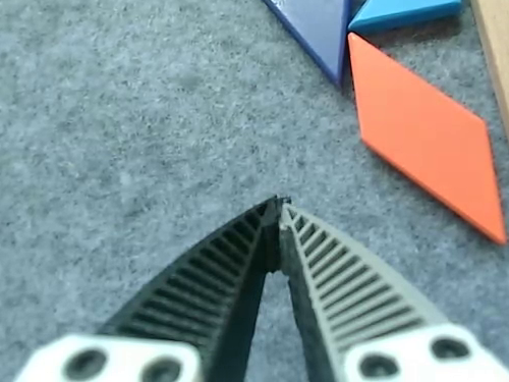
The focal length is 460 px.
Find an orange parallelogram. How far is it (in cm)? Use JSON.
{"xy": [412, 124], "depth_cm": 13.3}
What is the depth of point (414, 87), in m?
0.134
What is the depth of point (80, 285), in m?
0.157
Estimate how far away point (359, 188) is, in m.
0.143
